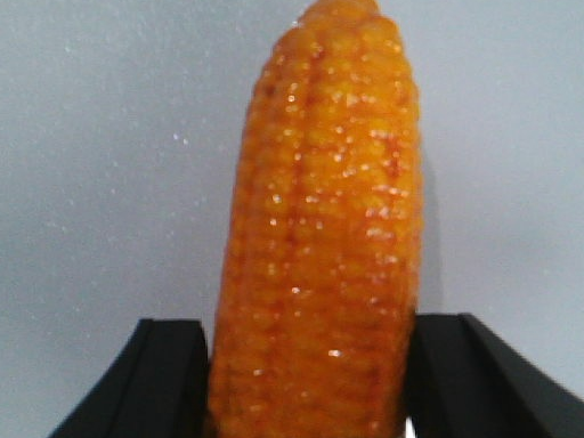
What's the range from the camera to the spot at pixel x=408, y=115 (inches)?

4.1

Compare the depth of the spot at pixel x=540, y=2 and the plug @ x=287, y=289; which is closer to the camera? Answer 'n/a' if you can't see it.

n/a

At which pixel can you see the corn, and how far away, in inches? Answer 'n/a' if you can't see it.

x=319, y=254, 3.8 inches

